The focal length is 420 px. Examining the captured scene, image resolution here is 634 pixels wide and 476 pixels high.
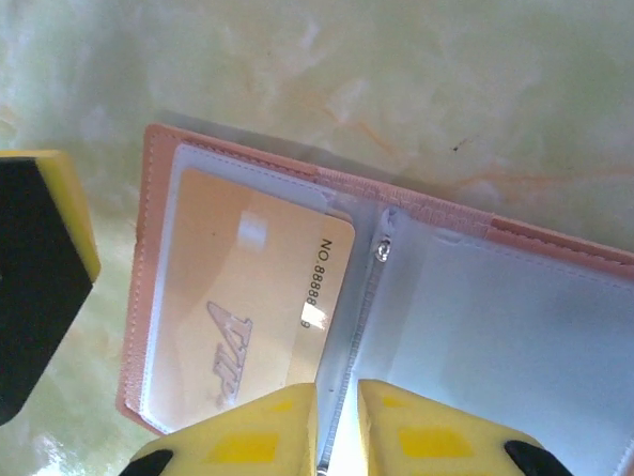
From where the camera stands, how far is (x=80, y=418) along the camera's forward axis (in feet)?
0.572

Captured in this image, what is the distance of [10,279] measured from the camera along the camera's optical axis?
0.088 metres

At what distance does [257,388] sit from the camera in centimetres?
12.7

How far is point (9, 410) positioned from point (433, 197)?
10.7cm

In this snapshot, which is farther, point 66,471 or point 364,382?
point 66,471

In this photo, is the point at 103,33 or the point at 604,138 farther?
the point at 103,33

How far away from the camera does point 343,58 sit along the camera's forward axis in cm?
10.5

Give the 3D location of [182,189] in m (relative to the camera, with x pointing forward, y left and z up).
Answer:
(0.130, 0.042, 0.015)

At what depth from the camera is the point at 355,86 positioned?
10.5 centimetres

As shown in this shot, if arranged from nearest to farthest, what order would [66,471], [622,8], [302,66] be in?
[622,8] → [302,66] → [66,471]

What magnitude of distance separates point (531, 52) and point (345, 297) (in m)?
0.072

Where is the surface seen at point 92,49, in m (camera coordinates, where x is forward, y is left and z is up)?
(0.139, 0.074, 0.062)

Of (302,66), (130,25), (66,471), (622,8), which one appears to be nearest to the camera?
(622,8)

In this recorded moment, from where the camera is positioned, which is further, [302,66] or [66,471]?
[66,471]

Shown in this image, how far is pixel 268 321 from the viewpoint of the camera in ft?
0.399

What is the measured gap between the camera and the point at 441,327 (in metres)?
0.102

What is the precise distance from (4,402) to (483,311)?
108mm

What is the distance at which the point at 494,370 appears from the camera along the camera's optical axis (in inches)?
3.85

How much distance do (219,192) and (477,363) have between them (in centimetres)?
8.4

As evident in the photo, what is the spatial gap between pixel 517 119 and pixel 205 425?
8.9 centimetres

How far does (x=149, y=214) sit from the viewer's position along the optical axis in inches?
5.43

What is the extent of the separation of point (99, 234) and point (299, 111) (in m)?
0.090

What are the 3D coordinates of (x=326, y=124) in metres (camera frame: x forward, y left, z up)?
(0.110, -0.003, 0.030)
